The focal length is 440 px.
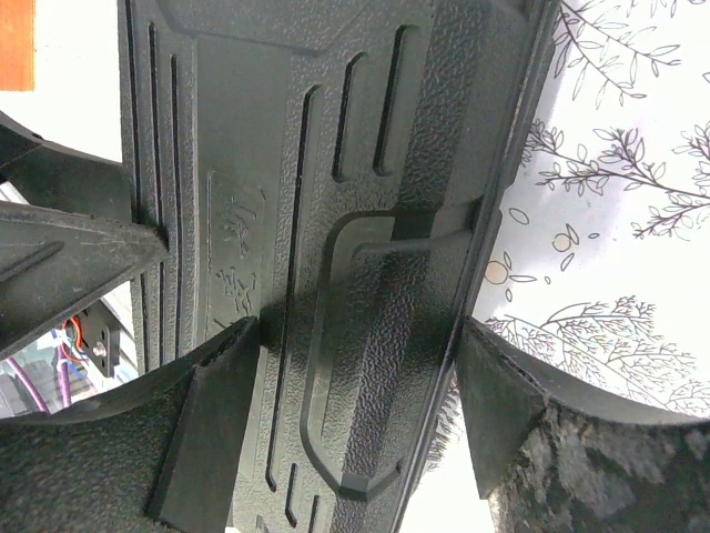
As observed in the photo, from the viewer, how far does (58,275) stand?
15.5 cm

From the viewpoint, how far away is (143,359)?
0.675 feet

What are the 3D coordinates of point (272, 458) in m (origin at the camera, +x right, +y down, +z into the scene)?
(-0.031, 0.067, 0.155)

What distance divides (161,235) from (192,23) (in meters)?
0.077

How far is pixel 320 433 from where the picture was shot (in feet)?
0.446

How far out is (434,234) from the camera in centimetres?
10.5

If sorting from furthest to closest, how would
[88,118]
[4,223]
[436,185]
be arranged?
[88,118] > [4,223] > [436,185]

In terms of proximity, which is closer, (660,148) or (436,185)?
(436,185)

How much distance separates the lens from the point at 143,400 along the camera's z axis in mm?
76

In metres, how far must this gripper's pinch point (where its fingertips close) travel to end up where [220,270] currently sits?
0.052

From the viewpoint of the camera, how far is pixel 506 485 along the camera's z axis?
3.63 inches

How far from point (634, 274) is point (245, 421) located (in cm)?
12.5

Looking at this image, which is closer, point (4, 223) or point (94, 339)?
point (4, 223)

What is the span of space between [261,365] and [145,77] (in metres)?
0.108

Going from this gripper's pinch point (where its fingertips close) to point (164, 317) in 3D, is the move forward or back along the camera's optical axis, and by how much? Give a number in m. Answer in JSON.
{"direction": "forward", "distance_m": 0.035}

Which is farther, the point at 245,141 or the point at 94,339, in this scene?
the point at 94,339

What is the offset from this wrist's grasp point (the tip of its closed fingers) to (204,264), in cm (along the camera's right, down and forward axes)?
(-5.6, -2.1, 0.9)

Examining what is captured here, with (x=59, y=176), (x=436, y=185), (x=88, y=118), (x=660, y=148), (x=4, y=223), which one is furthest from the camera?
(x=88, y=118)

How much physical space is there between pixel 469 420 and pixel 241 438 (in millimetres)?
64

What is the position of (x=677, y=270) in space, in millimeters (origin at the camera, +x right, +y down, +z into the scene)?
(93, 0, 125)

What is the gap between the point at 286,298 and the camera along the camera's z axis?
5.22 inches

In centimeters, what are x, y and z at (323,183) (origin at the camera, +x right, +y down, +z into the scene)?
(-0.9, -2.3, 11.2)

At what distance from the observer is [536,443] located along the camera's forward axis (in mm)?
76

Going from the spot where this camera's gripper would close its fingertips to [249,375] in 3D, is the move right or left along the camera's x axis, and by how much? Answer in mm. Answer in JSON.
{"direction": "left", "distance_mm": 32}

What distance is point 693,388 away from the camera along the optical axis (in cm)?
13.0

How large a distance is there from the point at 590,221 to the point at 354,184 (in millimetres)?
79

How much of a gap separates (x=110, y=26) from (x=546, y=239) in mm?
289
